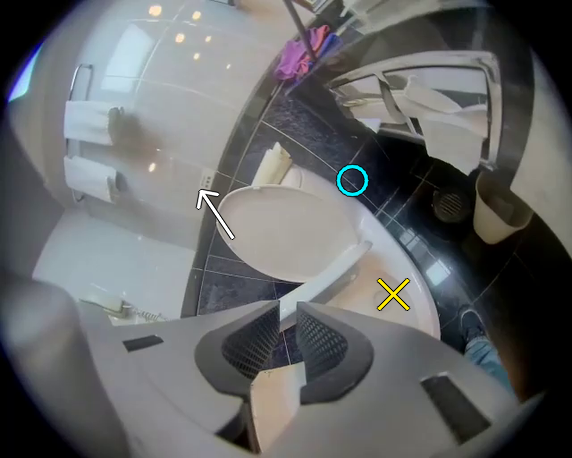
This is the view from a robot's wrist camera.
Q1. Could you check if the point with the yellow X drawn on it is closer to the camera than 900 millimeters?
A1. yes

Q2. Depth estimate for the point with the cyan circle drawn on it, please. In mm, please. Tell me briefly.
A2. Somewhere near 590 millimeters.

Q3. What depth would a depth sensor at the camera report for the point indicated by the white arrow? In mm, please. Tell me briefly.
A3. Depth: 475 millimeters.

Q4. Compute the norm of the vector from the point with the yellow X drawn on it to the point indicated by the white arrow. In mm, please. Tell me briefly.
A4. roughly 889 millimeters

